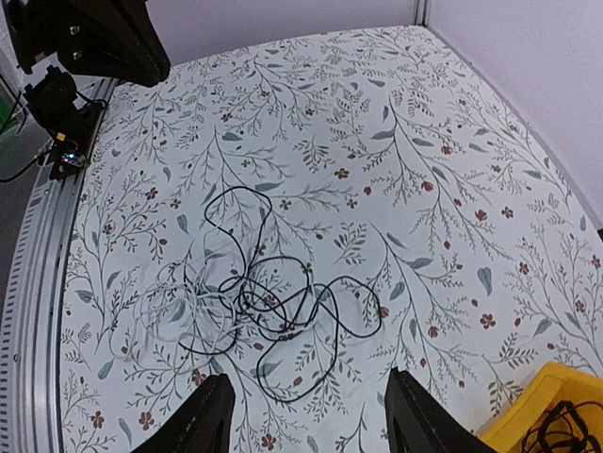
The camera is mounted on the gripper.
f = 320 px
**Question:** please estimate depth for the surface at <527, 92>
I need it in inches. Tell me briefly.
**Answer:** Along the camera's viewing axis, the surface at <527, 92> is 16.6 inches out.

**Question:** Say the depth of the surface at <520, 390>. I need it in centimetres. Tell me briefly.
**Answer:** The surface at <520, 390> sits 23.3 centimetres from the camera.

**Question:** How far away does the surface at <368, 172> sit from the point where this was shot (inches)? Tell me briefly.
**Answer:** Measured from the camera, the surface at <368, 172> is 15.1 inches away.

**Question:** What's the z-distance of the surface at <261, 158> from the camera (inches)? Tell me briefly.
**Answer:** Along the camera's viewing axis, the surface at <261, 158> is 16.1 inches out.

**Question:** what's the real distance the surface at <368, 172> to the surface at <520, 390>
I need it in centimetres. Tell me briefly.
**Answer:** The distance of the surface at <368, 172> from the surface at <520, 390> is about 29.9 centimetres.

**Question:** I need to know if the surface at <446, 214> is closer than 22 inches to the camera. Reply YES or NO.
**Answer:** YES

